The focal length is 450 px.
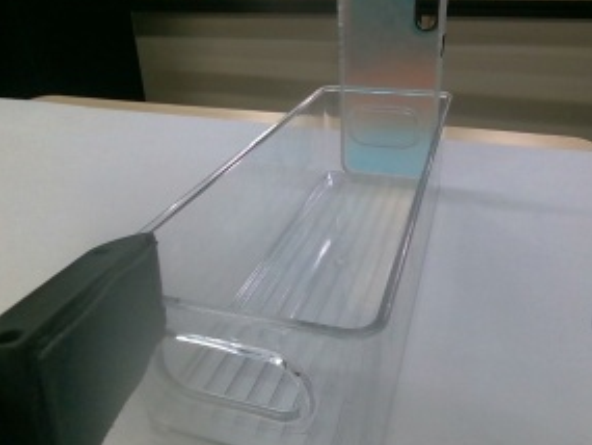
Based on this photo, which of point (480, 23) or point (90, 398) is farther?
point (480, 23)

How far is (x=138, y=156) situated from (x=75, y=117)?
169mm

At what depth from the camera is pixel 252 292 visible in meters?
0.252

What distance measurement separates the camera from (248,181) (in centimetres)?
24.5

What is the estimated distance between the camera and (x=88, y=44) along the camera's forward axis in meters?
1.338

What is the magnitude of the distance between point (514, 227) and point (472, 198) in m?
0.044

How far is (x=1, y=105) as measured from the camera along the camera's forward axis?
0.609 metres

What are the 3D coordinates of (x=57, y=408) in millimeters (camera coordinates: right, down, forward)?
(-31, 25, 63)

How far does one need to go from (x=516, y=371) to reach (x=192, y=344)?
142mm

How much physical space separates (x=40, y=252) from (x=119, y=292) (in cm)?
26.6

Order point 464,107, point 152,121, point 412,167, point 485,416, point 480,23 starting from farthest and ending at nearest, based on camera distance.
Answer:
point 464,107 > point 480,23 > point 152,121 > point 412,167 > point 485,416

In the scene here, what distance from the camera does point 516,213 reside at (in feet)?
1.003

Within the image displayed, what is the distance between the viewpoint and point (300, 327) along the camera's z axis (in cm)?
12.5

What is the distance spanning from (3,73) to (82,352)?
54.49 inches

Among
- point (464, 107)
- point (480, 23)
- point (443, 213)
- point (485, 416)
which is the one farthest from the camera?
point (464, 107)

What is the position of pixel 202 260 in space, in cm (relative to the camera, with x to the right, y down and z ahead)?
(-4.3, 1.8, 21.5)

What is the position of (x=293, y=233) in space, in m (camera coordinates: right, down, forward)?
(-0.001, 0.007, 0.299)

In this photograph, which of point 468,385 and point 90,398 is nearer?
point 90,398

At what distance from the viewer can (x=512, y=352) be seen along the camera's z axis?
20.4cm

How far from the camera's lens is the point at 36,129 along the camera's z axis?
521 mm

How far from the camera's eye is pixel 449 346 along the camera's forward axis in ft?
0.689

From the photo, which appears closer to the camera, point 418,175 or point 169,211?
point 169,211

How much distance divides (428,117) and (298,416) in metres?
0.247
